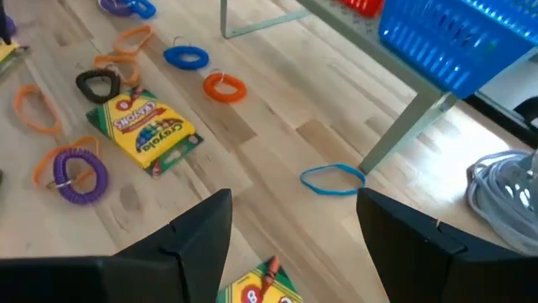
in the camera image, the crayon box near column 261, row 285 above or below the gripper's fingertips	Below.
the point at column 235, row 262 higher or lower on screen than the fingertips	Lower.
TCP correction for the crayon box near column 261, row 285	Left 21 mm, then down 134 mm.
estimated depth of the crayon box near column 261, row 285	230 mm.
